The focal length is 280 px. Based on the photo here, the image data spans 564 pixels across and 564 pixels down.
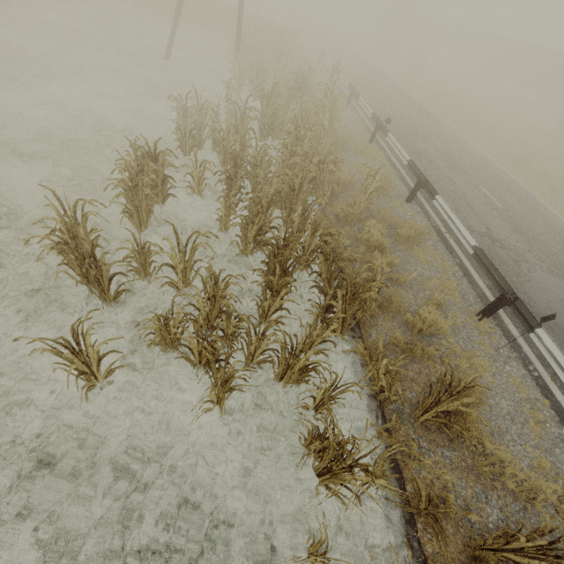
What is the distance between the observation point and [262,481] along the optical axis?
4.13 meters

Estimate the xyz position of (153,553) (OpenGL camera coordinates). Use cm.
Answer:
(-156, -330, -342)

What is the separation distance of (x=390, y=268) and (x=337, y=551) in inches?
224

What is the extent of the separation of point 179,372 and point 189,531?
216 centimetres

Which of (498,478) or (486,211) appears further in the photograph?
(486,211)

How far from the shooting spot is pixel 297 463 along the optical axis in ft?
14.4

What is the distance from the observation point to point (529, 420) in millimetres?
5215

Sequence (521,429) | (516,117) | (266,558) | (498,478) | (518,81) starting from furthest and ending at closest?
(518,81), (516,117), (521,429), (498,478), (266,558)

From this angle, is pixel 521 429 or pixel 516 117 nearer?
pixel 521 429

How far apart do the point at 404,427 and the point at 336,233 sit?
406cm

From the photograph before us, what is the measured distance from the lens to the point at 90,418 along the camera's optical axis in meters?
4.17

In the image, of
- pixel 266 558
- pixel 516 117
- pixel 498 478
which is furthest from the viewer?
pixel 516 117

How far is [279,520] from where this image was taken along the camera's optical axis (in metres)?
3.89

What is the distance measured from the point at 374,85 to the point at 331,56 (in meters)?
7.82

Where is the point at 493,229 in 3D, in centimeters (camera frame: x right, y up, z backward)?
(723, 179, -962)

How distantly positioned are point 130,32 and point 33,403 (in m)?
23.4

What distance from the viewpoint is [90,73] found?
1241 cm

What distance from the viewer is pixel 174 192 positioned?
814 cm

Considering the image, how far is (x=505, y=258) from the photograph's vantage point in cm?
852

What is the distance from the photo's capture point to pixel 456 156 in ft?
46.5

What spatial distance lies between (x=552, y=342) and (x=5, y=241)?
11174mm

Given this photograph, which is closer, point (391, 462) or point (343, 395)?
point (391, 462)
